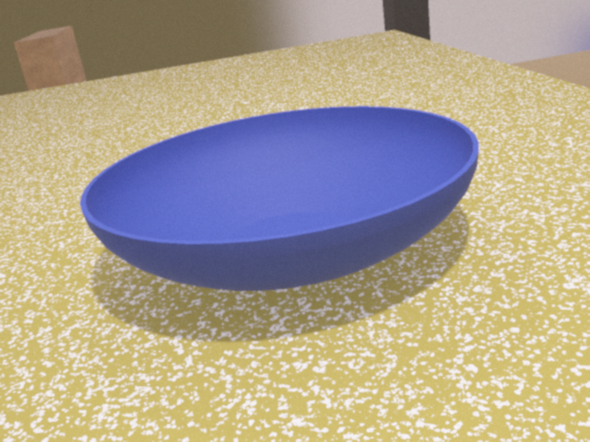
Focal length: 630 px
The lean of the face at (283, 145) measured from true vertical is 38 degrees.
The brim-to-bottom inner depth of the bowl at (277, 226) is 41 millimeters.
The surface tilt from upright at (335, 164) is 54 degrees.
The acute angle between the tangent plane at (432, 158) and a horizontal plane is 50 degrees.
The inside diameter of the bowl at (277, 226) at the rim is 159 millimeters.
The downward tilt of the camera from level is 23 degrees.
